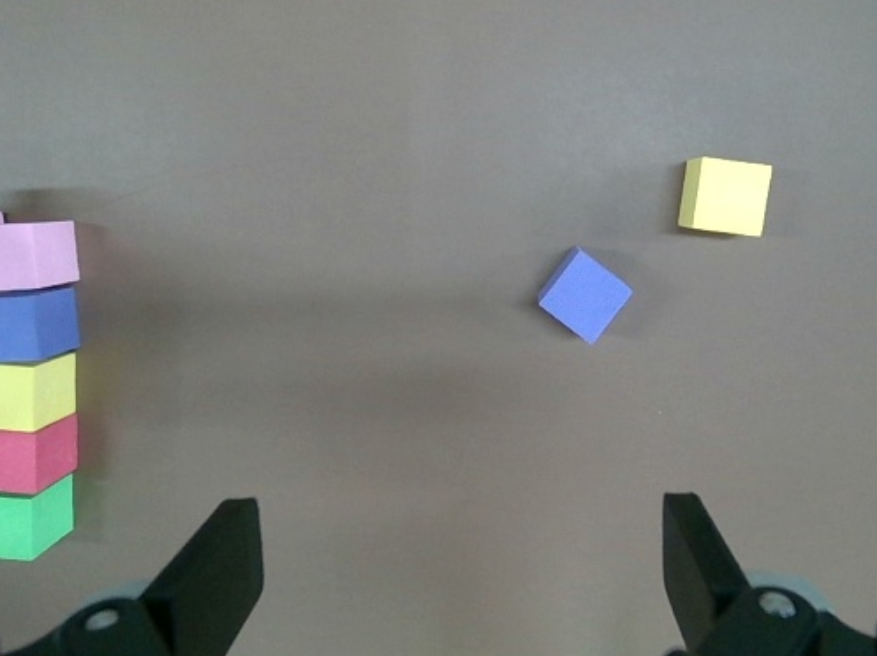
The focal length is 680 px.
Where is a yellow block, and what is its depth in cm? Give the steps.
Pixel: (16, 396)
Edges: (21, 365), (24, 431)
Size in the image = √((24 − 21)² + (431 − 365)²) = 66 px
Real size ≈ 6.2 cm
Distance = focal length × real size ÷ size in the image = 680 × 6.2 ÷ 66 = 63.9 cm
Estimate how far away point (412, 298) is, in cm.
66.2
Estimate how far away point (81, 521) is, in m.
0.698
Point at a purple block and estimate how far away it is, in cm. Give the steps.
Pixel: (583, 292)
Edges: (553, 272), (612, 317)
Size in the image = √((612 − 553)² + (317 − 272)²) = 74 px
Real size ≈ 6.5 cm
Distance = focal length × real size ÷ size in the image = 680 × 6.5 ÷ 74 = 59.7 cm
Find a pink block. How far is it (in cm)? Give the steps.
Pixel: (13, 463)
Edges: (22, 433), (31, 492)
Size in the image = √((31 − 22)² + (492 − 433)²) = 60 px
Real size ≈ 5.7 cm
Distance = focal length × real size ÷ size in the image = 680 × 5.7 ÷ 60 = 64.6 cm
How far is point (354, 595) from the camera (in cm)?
69.5
